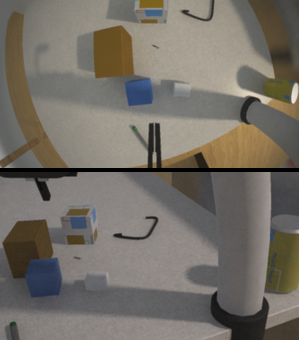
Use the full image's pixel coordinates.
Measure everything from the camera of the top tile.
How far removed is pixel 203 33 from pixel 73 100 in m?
0.42

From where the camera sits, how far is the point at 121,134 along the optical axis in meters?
0.30

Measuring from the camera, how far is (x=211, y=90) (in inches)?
10.38

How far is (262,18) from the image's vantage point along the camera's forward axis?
0.27 m

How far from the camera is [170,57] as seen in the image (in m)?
0.26

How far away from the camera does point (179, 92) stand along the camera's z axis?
9.73 inches

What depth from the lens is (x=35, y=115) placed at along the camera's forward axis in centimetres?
149.1

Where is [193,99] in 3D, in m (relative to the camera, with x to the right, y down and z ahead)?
(0.108, 0.038, 0.270)

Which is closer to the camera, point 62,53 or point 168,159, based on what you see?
point 62,53

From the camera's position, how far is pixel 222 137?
121.1cm

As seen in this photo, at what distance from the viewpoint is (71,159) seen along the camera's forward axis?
1.129 ft

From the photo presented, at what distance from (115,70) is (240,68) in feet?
1.04

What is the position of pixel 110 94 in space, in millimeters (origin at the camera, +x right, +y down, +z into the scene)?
(-102, 28, 287)

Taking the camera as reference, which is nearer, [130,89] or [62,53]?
[130,89]

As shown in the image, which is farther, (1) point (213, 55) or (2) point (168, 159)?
(2) point (168, 159)

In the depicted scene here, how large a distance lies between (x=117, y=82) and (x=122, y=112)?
0.263ft

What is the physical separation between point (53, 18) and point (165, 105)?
1.687 ft
